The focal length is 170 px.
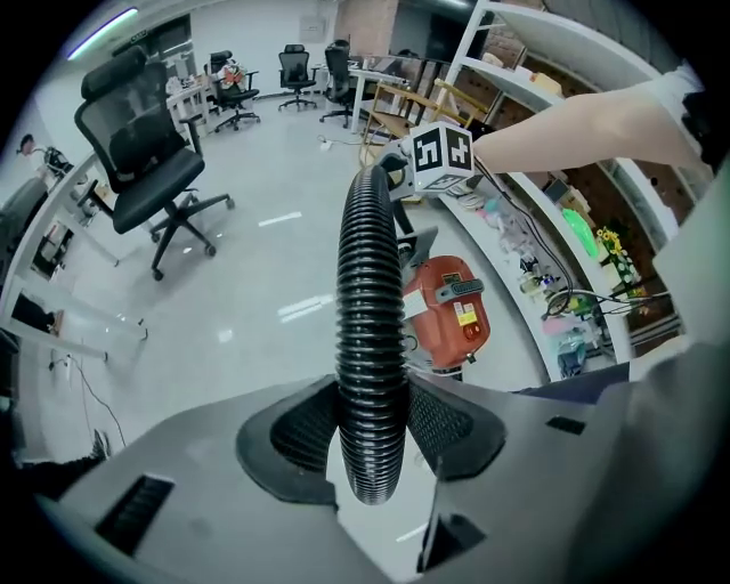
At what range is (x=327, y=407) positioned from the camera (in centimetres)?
9.3

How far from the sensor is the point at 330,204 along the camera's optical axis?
1030 mm

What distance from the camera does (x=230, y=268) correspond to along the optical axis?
2.409ft

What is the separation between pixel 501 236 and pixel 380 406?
1.253 metres

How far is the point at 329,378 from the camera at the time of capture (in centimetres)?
10.0

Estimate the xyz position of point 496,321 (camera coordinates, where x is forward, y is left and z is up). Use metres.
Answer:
(0.919, -0.775, -0.177)

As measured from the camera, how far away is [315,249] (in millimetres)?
872

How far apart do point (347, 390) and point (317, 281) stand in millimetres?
755

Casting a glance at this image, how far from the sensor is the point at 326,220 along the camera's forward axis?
96.7cm

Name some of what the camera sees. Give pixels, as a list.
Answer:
- black office chair (154, 171)

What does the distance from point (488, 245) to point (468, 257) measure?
174mm

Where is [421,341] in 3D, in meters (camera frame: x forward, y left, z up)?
(0.406, -0.125, -0.121)

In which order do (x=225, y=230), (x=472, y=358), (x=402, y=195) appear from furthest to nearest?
1. (x=225, y=230)
2. (x=472, y=358)
3. (x=402, y=195)

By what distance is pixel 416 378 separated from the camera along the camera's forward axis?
9.7 centimetres

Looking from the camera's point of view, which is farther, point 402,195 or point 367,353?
point 402,195

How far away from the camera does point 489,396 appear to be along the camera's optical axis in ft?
0.218

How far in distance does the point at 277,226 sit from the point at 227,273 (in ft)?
1.237

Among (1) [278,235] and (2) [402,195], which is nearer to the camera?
(2) [402,195]
